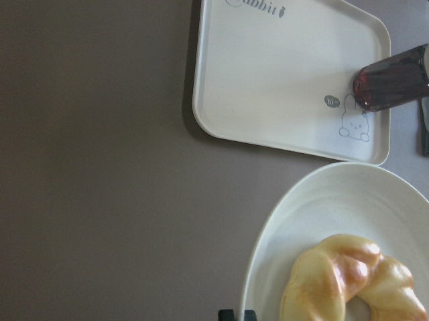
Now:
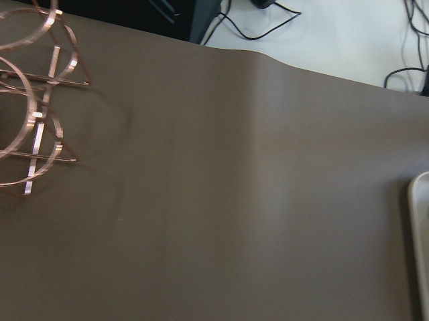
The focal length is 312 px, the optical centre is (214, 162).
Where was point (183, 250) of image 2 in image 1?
out of view
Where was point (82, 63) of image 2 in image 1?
out of view
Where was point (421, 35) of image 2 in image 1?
out of view
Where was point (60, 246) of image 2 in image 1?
out of view
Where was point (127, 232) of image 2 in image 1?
out of view
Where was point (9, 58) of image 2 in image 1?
out of view
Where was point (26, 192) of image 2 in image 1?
out of view
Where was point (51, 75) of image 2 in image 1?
out of view
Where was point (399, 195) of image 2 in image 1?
out of view
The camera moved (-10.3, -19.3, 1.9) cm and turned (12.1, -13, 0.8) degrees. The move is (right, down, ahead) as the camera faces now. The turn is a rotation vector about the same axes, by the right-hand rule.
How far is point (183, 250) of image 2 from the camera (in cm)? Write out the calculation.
In image 1: out of view, so can't triangulate
Depth by eye ≈ 30.8 cm
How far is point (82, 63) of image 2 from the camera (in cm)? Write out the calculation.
In image 1: out of view, so can't triangulate
Depth by eye ≈ 33.4 cm
